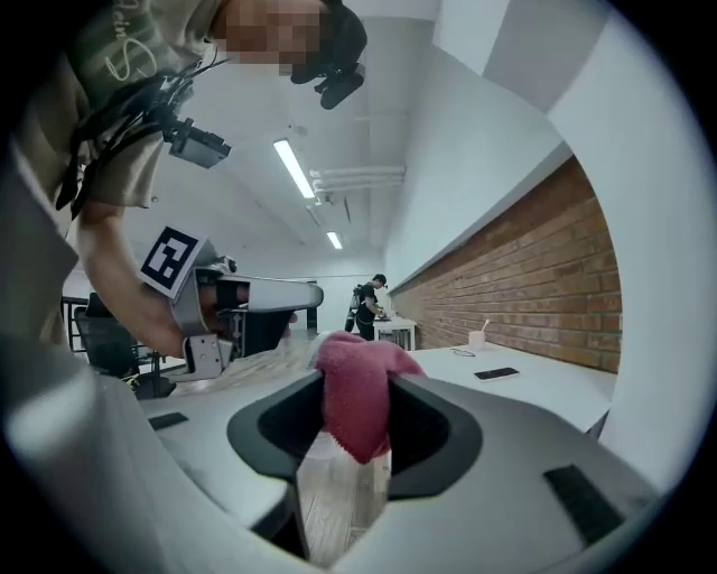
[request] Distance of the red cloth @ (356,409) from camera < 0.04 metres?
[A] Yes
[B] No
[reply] B
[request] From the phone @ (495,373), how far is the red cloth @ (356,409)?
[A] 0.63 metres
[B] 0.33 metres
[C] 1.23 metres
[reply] A
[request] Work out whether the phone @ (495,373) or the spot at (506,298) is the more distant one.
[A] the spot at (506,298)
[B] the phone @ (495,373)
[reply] A
